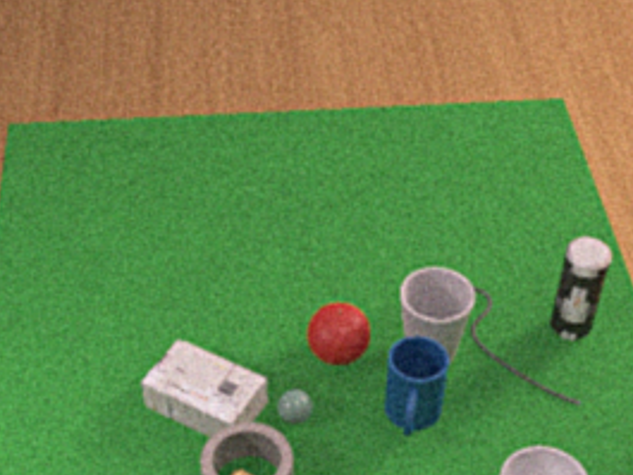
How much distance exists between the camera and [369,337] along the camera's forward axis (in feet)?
4.63

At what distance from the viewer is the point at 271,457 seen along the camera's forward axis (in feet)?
4.34

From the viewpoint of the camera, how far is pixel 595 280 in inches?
54.77

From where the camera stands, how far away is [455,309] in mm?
1430
